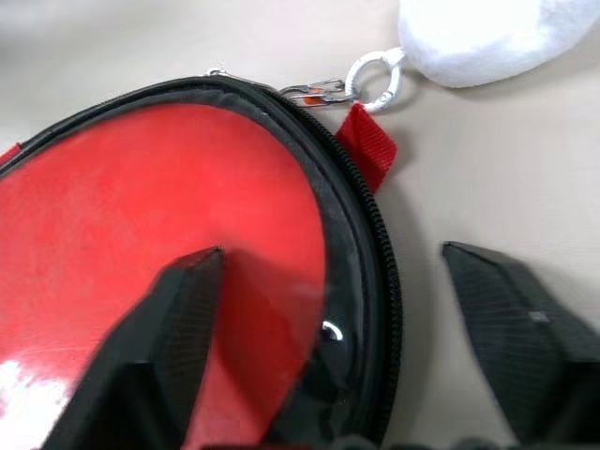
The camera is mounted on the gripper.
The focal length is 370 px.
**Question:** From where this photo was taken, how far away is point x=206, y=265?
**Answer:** Approximately 8.9 centimeters

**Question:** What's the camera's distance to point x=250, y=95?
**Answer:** Approximately 12.5 centimeters

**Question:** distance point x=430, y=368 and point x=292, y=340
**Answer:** Approximately 3.6 centimeters

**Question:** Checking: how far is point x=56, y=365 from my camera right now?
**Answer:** Approximately 11.0 centimeters

